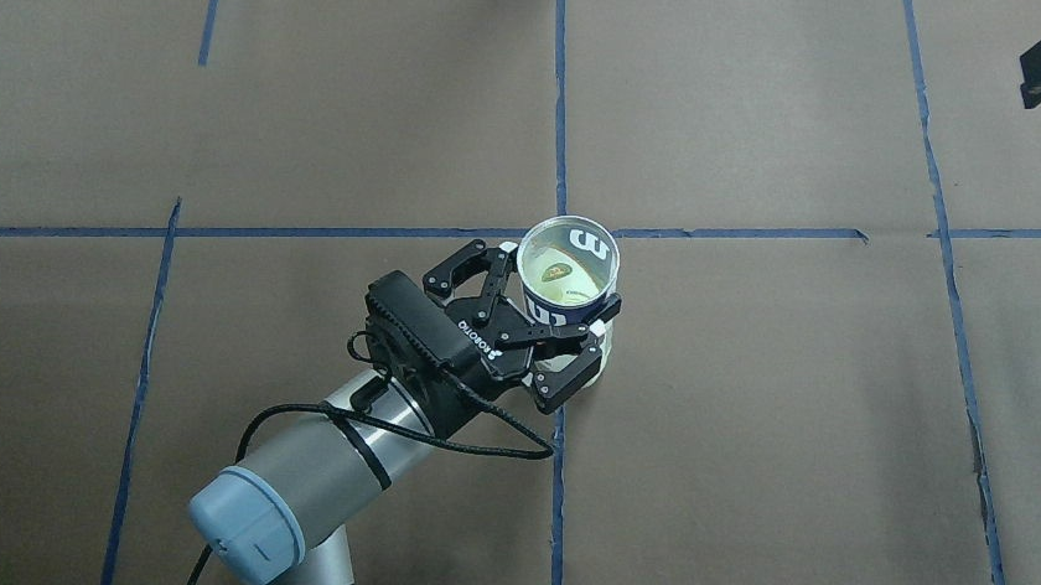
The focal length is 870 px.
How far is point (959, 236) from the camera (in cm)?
89.6
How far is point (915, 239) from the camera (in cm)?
89.8
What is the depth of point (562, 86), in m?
0.963
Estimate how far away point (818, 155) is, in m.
0.934
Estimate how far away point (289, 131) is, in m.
0.935
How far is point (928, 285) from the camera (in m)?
0.880
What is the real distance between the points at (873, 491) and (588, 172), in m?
0.430
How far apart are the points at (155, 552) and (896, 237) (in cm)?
78.0
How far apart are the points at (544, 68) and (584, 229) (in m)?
0.365
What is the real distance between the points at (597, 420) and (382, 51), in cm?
49.2
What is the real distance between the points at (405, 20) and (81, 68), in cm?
36.6
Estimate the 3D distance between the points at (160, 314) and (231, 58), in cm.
30.9
